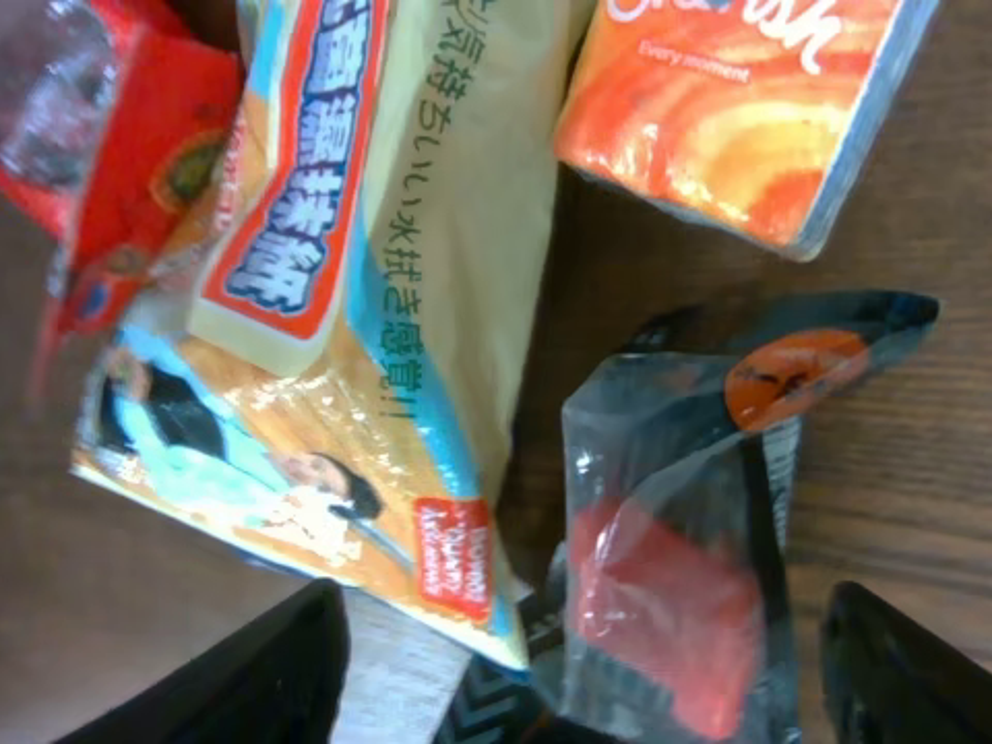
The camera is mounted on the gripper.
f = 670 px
- Straight-line distance, gripper fingertips to the snack packet near (308, 375) in cm? Leave out the unit.
= 7.1
